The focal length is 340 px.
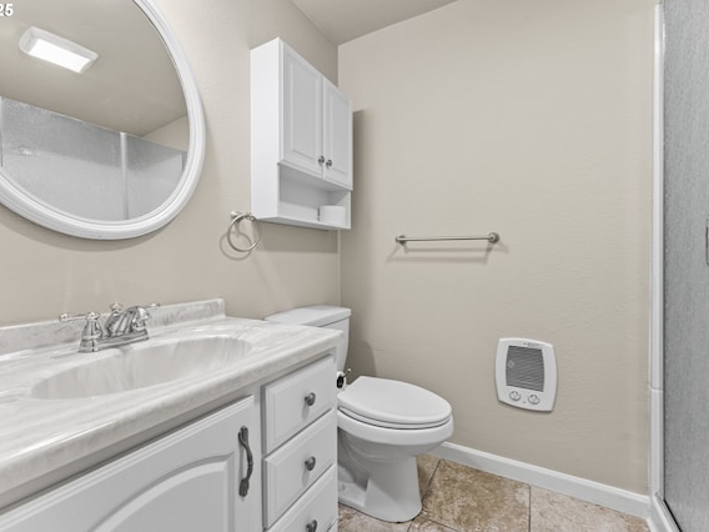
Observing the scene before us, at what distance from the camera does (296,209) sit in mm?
1611

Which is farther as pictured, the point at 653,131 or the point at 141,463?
the point at 653,131

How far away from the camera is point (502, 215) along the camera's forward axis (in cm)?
156

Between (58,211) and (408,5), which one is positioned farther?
(408,5)

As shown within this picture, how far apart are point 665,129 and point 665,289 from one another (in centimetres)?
58

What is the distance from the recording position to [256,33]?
1.45 meters

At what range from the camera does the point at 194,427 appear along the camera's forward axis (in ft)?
1.86

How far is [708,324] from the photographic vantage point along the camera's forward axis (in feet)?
3.07

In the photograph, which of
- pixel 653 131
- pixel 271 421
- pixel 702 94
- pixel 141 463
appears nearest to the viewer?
pixel 141 463

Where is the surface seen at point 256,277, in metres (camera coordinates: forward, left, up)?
(1.44, 0.41, -0.05)

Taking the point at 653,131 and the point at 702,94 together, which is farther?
the point at 653,131

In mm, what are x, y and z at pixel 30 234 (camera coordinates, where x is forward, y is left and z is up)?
(820, 781, 76)

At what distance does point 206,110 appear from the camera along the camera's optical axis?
4.05ft

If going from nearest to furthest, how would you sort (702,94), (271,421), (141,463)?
(141,463) < (271,421) < (702,94)

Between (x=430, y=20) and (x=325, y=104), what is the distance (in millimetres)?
726

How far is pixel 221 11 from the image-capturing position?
4.25ft

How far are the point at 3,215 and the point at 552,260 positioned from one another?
1803 millimetres

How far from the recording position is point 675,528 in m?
1.14

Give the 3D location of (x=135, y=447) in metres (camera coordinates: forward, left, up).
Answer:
(0.50, 0.32, -0.27)

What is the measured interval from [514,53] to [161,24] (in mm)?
1429

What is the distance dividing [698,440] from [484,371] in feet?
2.39

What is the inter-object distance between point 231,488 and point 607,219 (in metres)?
1.58

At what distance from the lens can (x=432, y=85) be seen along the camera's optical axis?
5.63 ft
